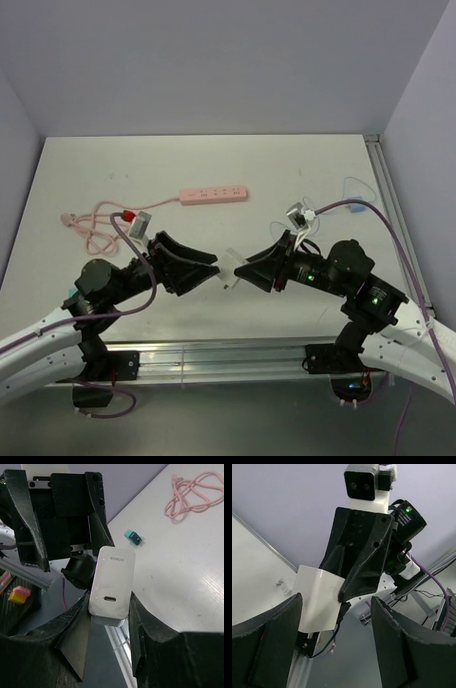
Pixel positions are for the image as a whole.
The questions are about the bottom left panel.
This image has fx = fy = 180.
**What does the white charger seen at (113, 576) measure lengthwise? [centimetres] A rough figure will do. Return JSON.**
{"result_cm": 6}

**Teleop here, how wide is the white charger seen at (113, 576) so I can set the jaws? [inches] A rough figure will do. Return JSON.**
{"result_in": 1}

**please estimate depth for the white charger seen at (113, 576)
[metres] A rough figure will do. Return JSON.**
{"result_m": 0.13}

